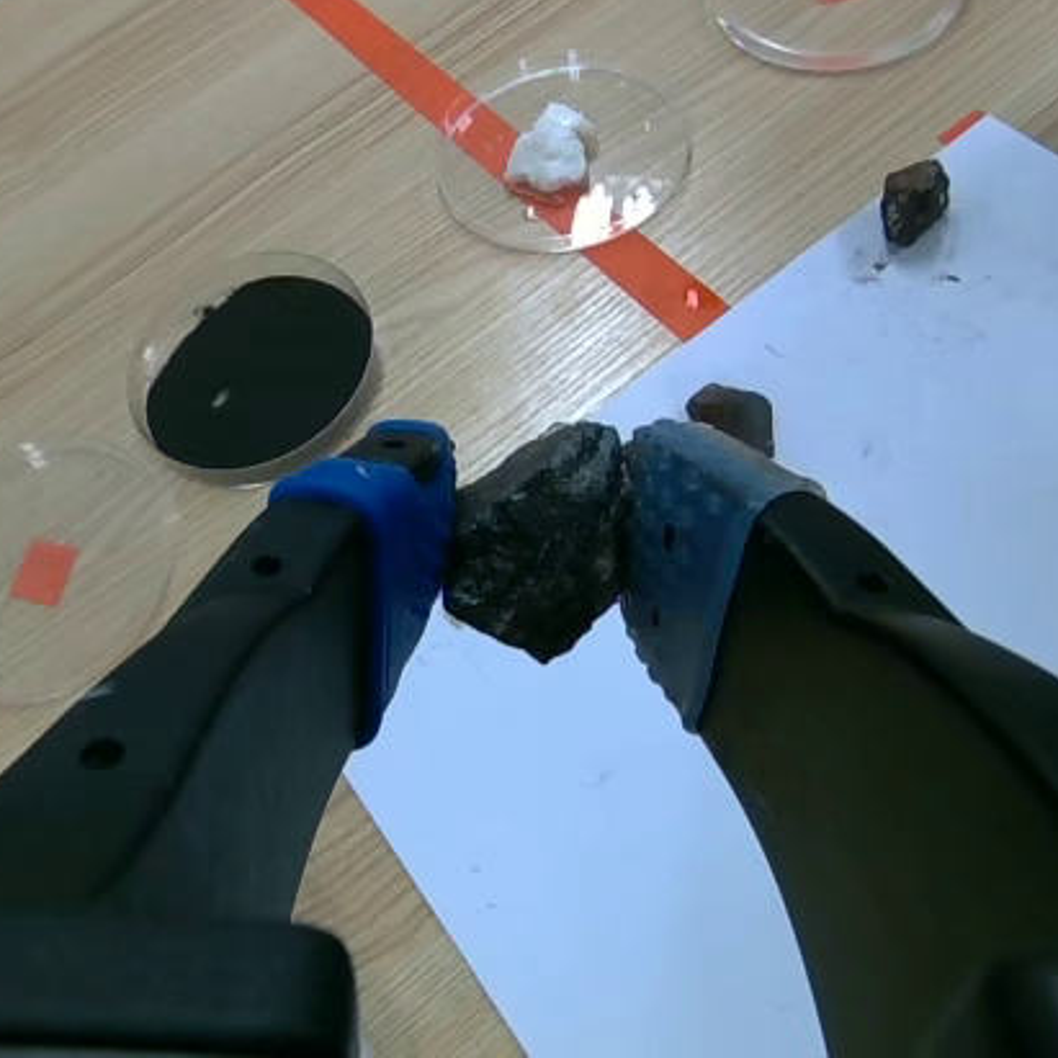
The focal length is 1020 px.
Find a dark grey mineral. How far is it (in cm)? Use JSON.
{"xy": [536, 567], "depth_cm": 12.8}
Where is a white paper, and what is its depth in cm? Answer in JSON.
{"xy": [1012, 395], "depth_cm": 28.6}
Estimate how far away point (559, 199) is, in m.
0.354
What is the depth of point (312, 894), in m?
0.261
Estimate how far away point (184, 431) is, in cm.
33.8
